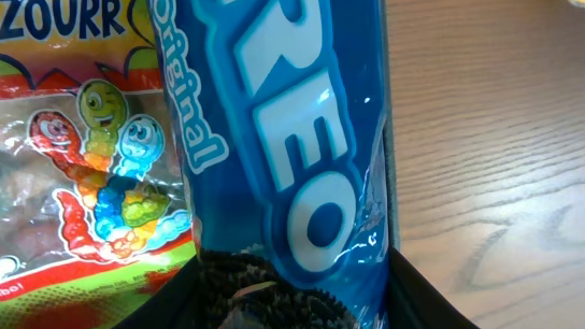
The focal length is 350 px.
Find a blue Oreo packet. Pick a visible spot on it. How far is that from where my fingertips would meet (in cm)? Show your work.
Where the fingertips would meet: at (292, 264), depth ≈ 9.5 cm
Blue Oreo packet: at (268, 12), depth ≈ 5.4 cm
Ahead = object depth - fingertip depth = 5.4 - 9.5 = -4.1 cm
Right of the fingertips ≈ -0.3 cm
Down from the fingertips ≈ -5.4 cm
Distance = √(ahead² + right² + down²) = √((-4.1)² + (-0.3)² + (-5.4)²) = 6.8 cm
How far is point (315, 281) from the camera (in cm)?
6.1
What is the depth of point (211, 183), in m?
0.061
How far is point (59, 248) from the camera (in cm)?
12.4
